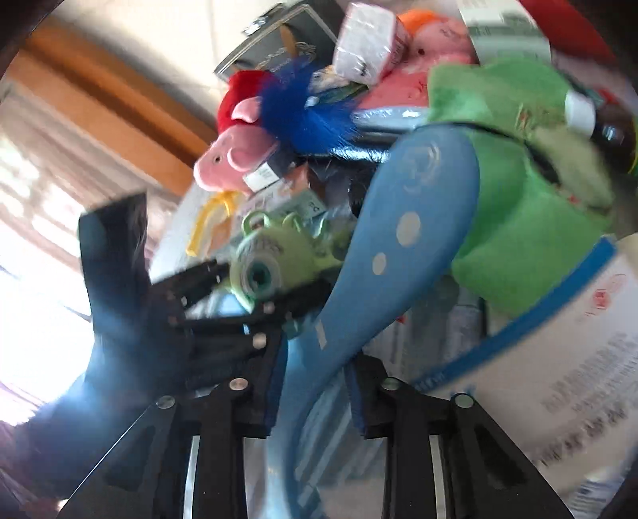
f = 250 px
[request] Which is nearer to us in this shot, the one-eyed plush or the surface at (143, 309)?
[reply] The surface at (143, 309).
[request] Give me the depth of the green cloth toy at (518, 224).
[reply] 76 mm.
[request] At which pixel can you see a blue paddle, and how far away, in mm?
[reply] (407, 240), 74 mm
